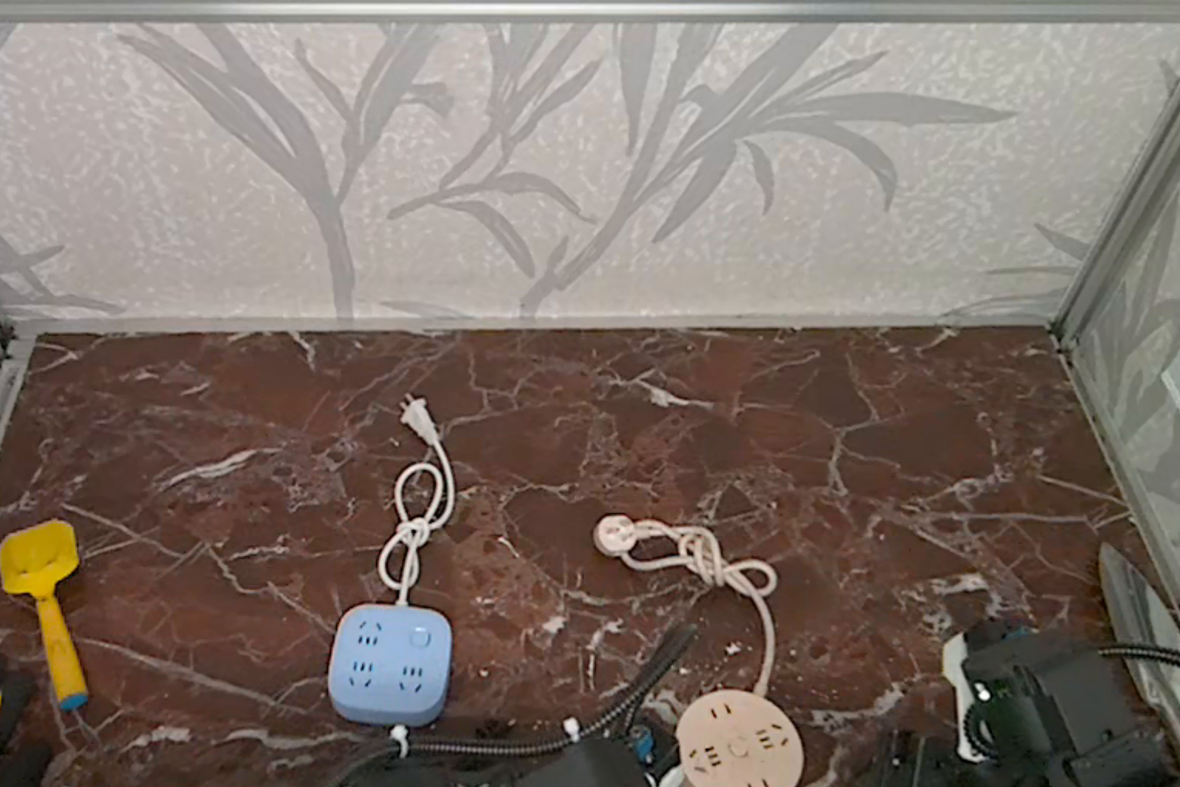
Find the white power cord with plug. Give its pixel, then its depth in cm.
(424, 492), 109.6 cm
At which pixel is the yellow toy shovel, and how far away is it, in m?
(34, 559), 1.028 m
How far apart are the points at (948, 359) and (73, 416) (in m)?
0.93
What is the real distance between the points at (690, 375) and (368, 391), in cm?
34.1
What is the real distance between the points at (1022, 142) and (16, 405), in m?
1.05
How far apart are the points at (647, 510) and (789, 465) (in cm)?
15.5
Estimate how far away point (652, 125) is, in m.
1.10
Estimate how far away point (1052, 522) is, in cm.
108.0
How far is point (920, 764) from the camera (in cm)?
67.6
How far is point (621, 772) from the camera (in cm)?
59.5
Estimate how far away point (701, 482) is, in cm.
111.2
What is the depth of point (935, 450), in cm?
114.7
